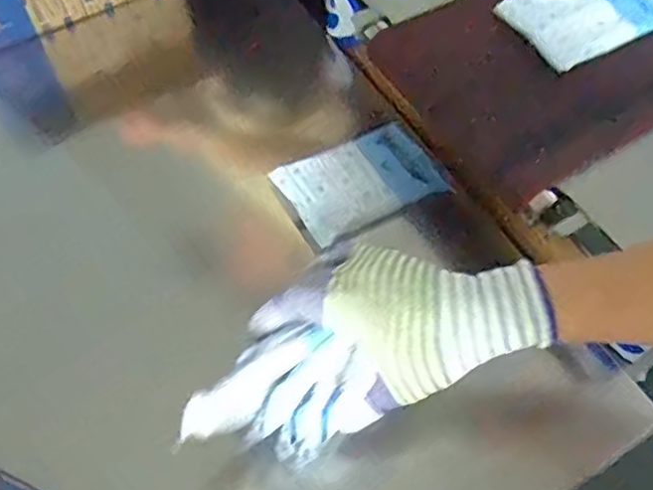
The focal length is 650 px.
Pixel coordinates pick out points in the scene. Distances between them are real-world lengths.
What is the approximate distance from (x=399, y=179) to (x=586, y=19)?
0.203m

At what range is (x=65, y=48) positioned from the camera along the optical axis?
2.246 ft

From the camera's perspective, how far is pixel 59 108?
0.707m

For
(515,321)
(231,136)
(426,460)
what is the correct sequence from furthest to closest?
(231,136) > (426,460) > (515,321)

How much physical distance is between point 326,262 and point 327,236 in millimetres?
105

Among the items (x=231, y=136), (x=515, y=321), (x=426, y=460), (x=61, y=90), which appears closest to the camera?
(x=515, y=321)

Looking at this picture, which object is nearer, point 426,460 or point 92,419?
point 426,460

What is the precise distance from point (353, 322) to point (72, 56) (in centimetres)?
48.9

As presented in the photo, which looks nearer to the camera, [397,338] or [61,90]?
[397,338]

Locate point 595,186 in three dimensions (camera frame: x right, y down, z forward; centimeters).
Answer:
(24.1, -5.2, 57.8)

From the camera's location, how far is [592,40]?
538 millimetres

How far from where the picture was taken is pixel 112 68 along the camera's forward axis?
0.723m

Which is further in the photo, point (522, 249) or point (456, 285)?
point (522, 249)

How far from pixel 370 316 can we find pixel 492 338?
2.79 inches

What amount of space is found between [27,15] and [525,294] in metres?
0.550

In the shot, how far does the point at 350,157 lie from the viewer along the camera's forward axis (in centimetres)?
56.7

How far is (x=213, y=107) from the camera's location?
802 mm

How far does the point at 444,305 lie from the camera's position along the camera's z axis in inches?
14.53

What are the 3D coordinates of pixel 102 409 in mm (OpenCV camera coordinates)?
(-309, 229, 891)

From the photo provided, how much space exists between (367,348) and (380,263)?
0.169 feet

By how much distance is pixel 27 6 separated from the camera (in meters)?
0.642

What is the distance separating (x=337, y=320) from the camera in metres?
0.372

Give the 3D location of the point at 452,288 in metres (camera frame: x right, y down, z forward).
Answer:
(0.074, 0.026, 0.379)
